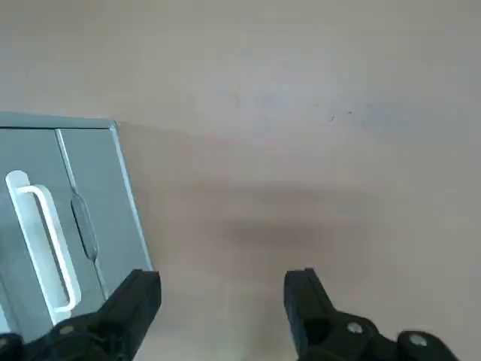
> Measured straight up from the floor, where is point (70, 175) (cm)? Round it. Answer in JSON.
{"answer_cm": 16}
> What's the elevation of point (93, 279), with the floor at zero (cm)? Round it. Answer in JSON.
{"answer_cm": 18}
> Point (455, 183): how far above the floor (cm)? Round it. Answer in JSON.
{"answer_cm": 0}
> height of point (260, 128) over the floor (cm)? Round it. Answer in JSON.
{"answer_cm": 0}
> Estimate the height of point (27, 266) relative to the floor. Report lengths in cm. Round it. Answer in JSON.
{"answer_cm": 28}
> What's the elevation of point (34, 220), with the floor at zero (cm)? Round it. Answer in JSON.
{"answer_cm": 25}
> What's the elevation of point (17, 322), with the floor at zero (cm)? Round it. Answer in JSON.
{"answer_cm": 31}
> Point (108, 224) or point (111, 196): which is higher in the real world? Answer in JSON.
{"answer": "point (108, 224)"}
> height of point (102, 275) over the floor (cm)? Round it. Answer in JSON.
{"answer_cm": 16}
